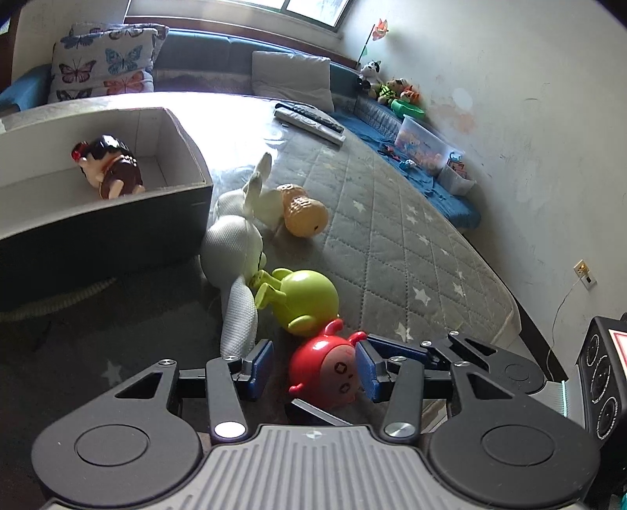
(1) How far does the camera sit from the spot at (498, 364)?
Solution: 15.9 centimeters
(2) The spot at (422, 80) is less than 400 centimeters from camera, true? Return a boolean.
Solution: true
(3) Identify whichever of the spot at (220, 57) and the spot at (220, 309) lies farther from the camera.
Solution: the spot at (220, 57)
